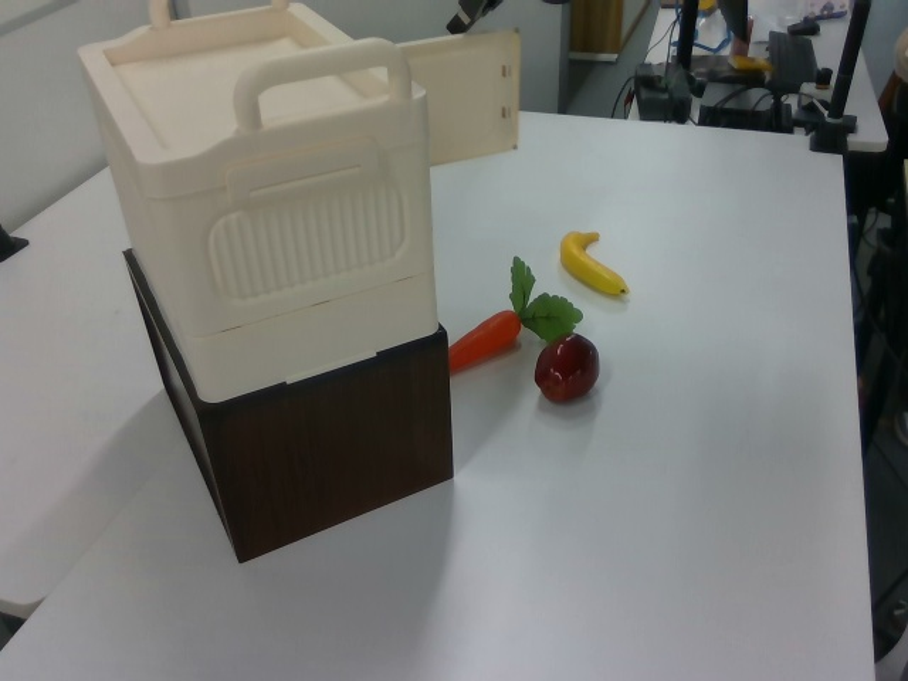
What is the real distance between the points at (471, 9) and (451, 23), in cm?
4.5
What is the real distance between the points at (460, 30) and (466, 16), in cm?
1.9
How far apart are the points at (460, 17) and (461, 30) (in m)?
0.018
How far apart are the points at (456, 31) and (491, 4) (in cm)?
6.1
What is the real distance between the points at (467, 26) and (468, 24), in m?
0.003
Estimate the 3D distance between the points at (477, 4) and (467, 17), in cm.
5.2
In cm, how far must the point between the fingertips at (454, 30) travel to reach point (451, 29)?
0.8
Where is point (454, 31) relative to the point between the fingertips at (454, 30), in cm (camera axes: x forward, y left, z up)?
-1.2, 0.0, -0.6
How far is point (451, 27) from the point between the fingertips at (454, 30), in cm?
1.4
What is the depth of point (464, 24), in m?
1.049
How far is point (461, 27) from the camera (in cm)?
105.2
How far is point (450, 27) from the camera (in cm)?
106.6
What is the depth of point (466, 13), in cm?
104.0
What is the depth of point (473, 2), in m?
0.994
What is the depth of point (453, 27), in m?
1.057
